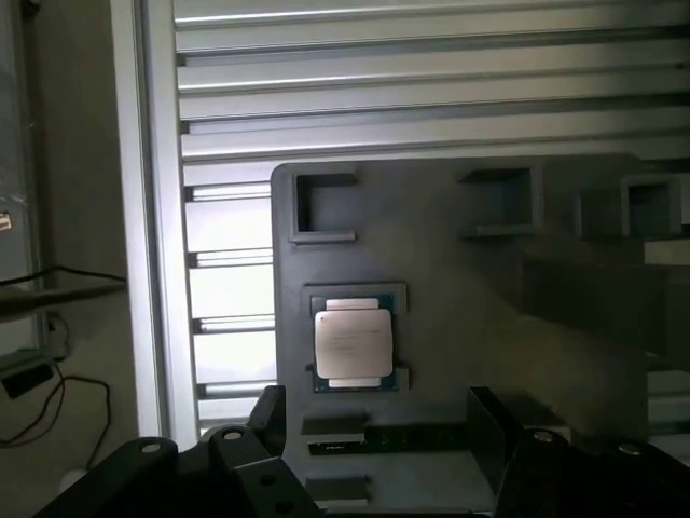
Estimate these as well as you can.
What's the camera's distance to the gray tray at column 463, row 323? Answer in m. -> 0.245 m from the camera.
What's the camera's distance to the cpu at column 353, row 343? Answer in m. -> 0.230 m from the camera.
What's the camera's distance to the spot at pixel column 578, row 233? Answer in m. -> 0.243 m from the camera.
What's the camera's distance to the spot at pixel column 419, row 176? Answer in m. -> 0.244 m from the camera.
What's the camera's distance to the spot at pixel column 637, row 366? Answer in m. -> 0.247 m from the camera.
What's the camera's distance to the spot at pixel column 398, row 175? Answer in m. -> 0.244 m from the camera.
